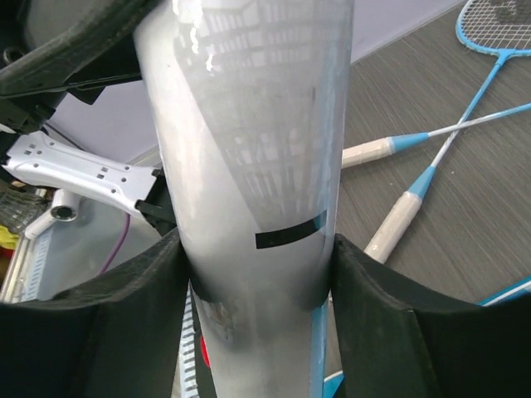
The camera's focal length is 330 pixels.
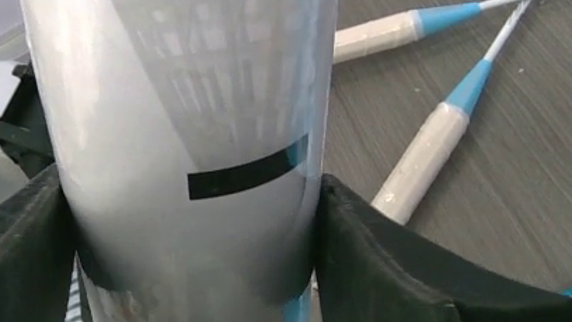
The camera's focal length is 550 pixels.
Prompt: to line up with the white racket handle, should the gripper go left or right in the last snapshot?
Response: right

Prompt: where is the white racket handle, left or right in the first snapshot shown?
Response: right

